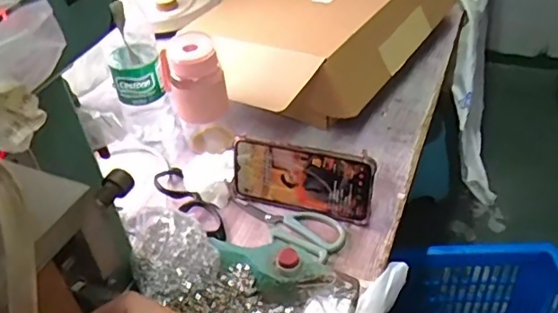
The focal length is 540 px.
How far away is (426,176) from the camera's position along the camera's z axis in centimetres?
157.3

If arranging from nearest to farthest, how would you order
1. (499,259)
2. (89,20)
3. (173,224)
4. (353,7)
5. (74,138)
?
(89,20) < (74,138) < (173,224) < (499,259) < (353,7)

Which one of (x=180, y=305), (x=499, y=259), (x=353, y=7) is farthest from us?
(x=353, y=7)

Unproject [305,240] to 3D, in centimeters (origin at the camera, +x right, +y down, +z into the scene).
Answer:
(2.9, 9.4, 59.9)

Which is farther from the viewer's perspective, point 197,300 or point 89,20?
point 197,300

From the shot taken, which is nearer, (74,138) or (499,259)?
(74,138)

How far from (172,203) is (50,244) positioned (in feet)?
1.503

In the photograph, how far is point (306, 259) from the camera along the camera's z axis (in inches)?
19.42

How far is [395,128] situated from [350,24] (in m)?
0.467

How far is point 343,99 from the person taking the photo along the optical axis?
2.397 ft

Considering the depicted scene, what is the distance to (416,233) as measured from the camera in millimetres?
1673

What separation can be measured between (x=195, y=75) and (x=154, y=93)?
8.1 centimetres

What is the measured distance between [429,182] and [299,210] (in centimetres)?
104.0

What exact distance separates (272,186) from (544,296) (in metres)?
0.709

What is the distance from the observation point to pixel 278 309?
18.55 inches

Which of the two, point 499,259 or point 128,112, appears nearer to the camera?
point 128,112

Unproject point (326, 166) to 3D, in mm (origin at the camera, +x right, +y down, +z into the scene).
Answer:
(53, 11, 604)

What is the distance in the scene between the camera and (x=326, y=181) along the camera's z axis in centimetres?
61.2

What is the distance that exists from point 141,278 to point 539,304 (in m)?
0.892

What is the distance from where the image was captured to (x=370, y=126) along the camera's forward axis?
29.77 inches

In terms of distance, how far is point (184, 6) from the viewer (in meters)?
0.979

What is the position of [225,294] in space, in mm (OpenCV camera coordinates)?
(-47, 123, 482)

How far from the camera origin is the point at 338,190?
0.613 m
